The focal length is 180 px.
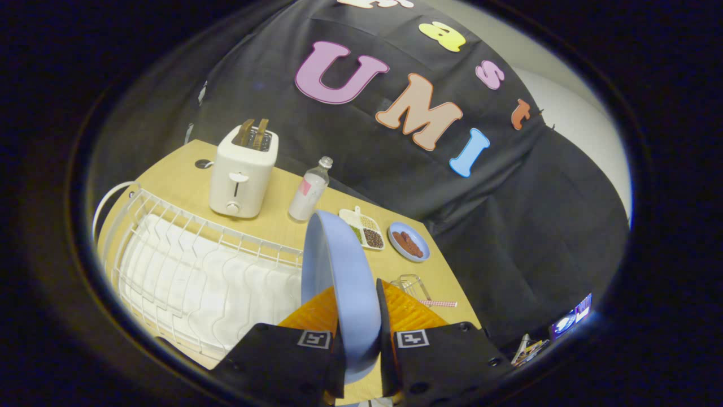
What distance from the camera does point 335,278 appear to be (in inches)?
3.51

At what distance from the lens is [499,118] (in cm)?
67.4

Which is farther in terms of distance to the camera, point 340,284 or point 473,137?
point 473,137

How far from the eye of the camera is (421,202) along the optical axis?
992mm

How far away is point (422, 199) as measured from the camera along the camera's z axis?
983mm

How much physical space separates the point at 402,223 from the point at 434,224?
17.11 inches

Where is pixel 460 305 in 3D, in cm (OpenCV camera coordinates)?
(35.8, 40.4, 53.7)

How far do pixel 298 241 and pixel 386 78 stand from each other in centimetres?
73.3

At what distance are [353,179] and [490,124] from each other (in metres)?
0.817

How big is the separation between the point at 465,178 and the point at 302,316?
1.078 meters

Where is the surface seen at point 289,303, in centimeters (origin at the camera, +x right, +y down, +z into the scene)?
(-13.4, 18.8, 27.2)

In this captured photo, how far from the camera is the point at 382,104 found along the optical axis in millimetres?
631

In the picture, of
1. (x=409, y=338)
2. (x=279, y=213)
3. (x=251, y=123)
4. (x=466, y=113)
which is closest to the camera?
(x=409, y=338)

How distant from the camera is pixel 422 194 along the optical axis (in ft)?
3.178

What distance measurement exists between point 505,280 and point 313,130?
1.345 metres

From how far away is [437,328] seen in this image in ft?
0.205

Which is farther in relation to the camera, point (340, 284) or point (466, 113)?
point (466, 113)

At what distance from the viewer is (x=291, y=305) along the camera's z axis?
0.270 metres

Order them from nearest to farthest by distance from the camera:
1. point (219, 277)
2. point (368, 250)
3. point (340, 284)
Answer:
point (340, 284) < point (219, 277) < point (368, 250)

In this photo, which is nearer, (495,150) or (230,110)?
(230,110)

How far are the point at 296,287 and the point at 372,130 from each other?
710 millimetres

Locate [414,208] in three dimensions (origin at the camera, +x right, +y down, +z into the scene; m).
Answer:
(0.281, -0.018, 1.010)

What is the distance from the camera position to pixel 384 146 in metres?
0.774
